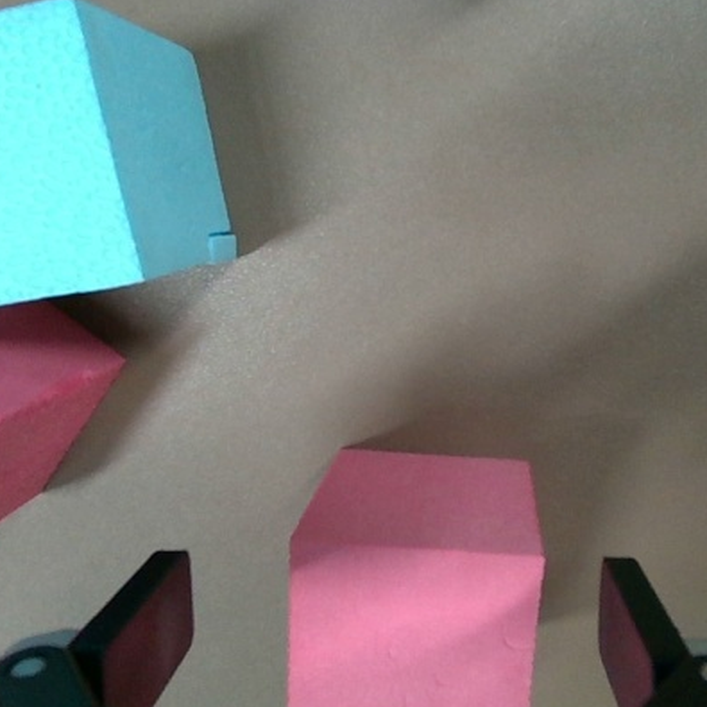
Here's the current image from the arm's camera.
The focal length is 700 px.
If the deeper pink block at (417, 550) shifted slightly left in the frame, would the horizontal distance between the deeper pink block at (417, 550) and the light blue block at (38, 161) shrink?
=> yes
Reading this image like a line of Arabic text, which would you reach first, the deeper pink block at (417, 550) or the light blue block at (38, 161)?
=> the deeper pink block
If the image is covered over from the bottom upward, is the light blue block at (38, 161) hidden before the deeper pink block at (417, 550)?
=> no
